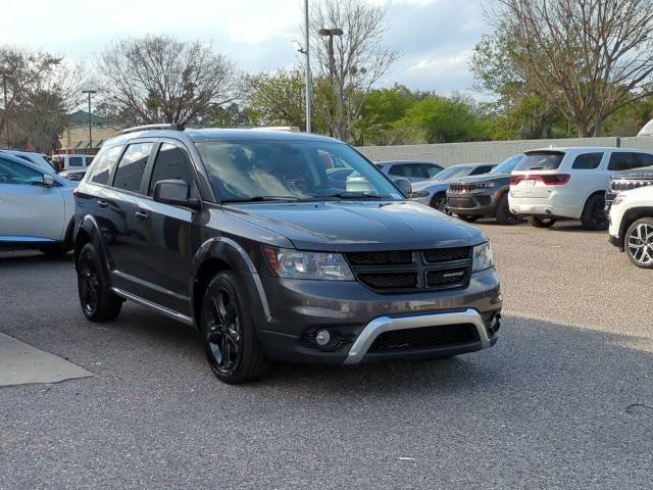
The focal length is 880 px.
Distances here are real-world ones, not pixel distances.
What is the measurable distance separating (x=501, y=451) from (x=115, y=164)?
4679 mm

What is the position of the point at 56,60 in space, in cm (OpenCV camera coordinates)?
(-1789, -1221, 5834)

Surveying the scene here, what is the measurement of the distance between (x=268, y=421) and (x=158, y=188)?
6.64 feet

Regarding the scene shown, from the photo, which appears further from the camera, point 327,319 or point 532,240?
point 532,240

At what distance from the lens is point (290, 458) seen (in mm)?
4352

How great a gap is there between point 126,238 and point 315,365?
81.1 inches

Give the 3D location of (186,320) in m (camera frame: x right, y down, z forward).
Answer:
(-1.00, 0.53, 6.26)

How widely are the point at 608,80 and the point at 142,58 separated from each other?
31.9 m

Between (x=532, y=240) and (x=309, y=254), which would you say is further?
(x=532, y=240)

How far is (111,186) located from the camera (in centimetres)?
769

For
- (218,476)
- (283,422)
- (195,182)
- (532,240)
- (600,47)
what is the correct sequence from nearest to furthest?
(218,476) → (283,422) → (195,182) → (532,240) → (600,47)

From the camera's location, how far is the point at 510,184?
17.8 m

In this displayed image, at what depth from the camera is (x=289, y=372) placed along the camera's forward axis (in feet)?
19.8

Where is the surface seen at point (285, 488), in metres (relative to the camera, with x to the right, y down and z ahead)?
(-0.19, 1.10, 3.97)

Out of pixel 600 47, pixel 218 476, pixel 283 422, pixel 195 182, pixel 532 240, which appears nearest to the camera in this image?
pixel 218 476

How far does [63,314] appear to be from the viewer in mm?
8539

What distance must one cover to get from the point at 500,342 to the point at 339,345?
2.18m

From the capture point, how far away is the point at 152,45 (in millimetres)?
56406

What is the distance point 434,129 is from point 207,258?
227ft

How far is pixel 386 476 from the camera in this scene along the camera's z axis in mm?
4113

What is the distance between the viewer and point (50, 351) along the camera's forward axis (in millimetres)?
6875

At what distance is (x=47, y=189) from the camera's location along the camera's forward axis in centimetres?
1308

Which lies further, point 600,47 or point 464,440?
point 600,47
